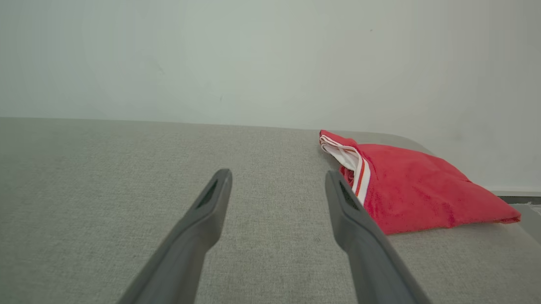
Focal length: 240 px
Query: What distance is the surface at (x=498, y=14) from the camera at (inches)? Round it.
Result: 21 inches.
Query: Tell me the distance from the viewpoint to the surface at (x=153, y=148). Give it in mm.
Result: 357 millimeters.
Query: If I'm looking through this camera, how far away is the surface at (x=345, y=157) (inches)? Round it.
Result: 12 inches.
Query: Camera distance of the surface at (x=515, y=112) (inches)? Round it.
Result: 26 inches.
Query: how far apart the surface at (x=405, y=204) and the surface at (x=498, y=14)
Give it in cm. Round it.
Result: 65 centimeters.
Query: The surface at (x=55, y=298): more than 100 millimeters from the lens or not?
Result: Yes.
